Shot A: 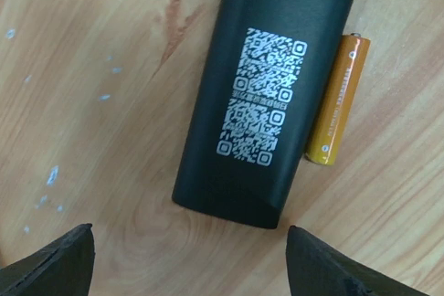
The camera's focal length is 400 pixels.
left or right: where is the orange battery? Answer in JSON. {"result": "right"}
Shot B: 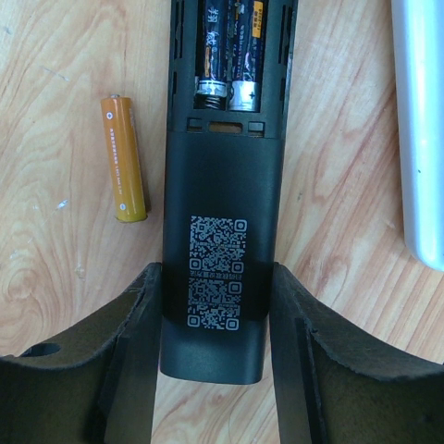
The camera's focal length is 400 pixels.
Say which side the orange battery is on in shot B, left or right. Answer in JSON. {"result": "left"}
